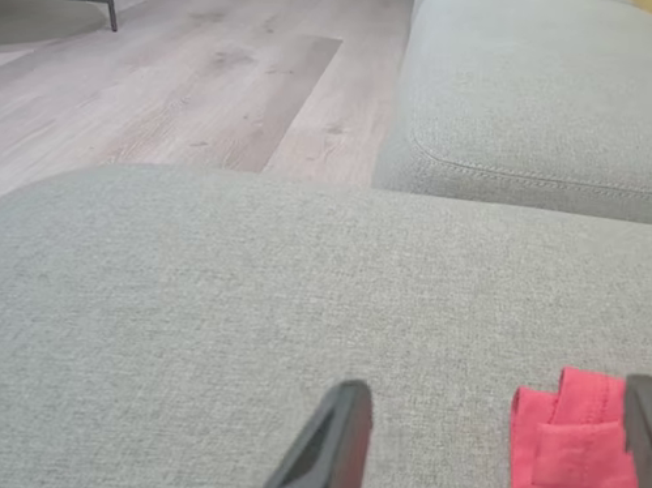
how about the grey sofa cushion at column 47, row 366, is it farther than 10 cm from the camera yes
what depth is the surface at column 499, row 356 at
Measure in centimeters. Estimated at 26 cm.
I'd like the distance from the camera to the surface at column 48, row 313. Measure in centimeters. 30 cm from the camera.
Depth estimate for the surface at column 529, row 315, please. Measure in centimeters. Its depth is about 29 cm.
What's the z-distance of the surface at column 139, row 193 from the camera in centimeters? About 42 cm.
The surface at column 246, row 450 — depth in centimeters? It's 22 cm away.
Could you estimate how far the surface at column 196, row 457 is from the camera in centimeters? It's roughly 22 cm from the lens.
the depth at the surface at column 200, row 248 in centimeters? I'd estimate 35 cm.
